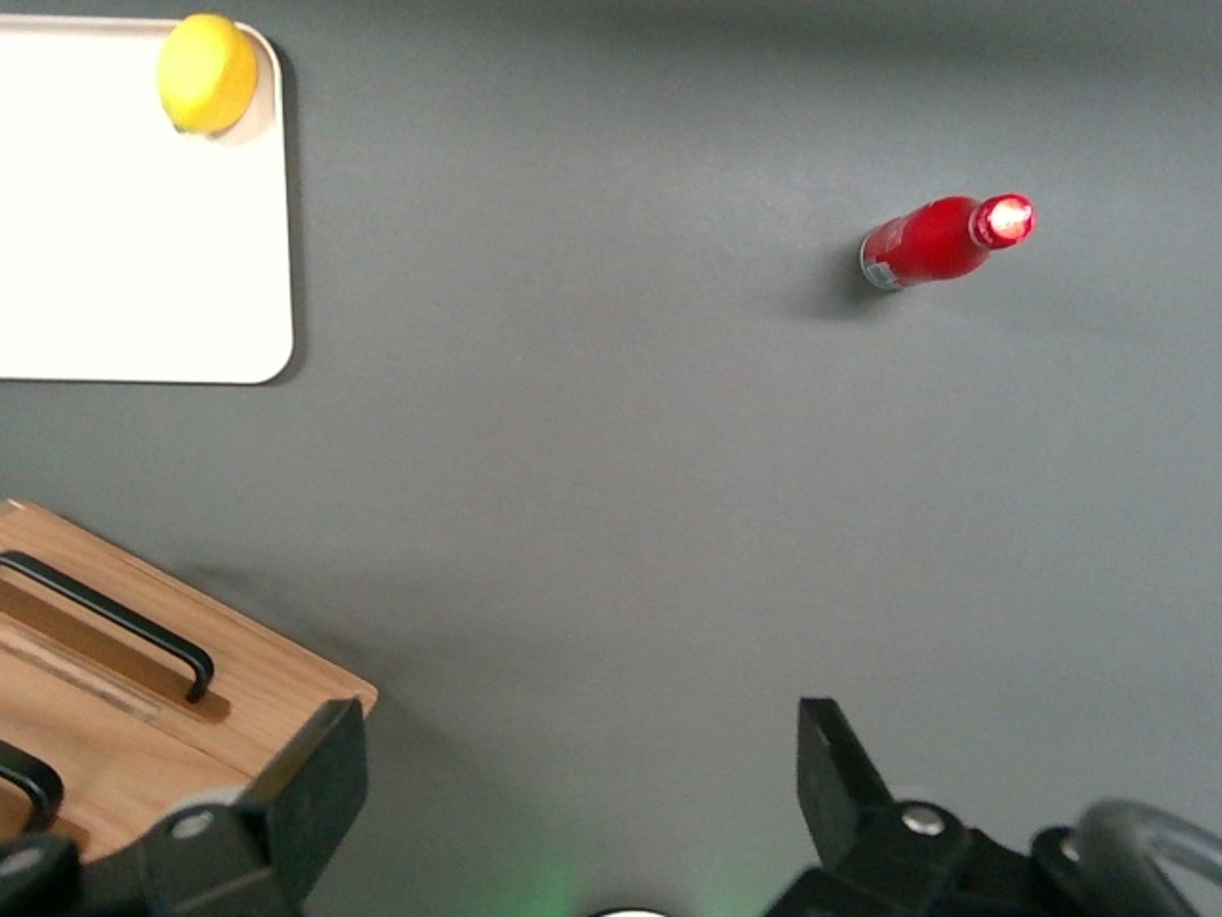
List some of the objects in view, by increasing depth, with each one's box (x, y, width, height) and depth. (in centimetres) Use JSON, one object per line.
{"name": "wooden box", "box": [0, 501, 376, 359], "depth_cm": 41.0}
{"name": "red bottle", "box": [859, 193, 178, 97], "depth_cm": 43.0}
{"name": "yellow lemon", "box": [157, 13, 101, 121], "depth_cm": 48.1}
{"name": "white tray", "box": [0, 15, 292, 369], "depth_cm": 53.3}

